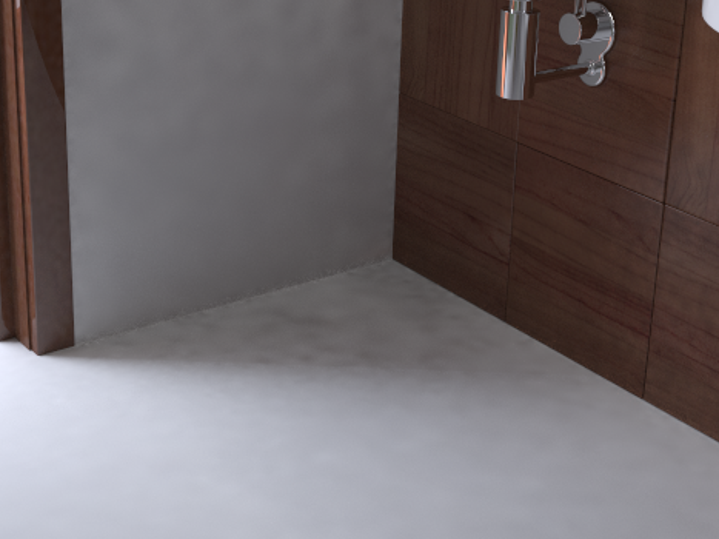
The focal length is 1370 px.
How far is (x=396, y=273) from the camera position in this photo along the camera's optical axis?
8.06ft

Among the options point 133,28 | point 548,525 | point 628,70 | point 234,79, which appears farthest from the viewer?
point 234,79

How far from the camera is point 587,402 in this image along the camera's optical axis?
2.04m

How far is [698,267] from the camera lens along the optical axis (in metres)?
1.89

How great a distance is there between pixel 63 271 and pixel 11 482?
0.39 m

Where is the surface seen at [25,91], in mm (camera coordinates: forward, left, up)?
(1985, 469, 253)

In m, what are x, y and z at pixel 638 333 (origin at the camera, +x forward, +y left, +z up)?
(2.02, -0.41, -0.10)

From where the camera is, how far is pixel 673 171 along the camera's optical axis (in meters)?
1.89

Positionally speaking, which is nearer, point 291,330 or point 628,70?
point 628,70

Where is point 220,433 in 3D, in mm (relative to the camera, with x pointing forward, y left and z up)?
(1952, 188, -224)

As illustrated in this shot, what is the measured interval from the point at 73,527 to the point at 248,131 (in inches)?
28.9

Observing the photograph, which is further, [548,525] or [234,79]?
[234,79]

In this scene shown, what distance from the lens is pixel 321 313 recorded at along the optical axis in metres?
2.30

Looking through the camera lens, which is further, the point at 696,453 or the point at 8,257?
the point at 8,257

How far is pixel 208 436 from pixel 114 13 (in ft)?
2.05

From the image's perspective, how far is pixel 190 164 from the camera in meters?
2.19

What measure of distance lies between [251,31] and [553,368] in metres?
0.71

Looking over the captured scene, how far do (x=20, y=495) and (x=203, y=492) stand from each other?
0.74ft

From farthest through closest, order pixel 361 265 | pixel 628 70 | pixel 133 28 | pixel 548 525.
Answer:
pixel 361 265 > pixel 133 28 > pixel 628 70 > pixel 548 525

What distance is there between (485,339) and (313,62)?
0.54 m

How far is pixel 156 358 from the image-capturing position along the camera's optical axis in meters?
2.15

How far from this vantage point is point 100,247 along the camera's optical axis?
2.15 meters

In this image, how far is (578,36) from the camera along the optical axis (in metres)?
1.90
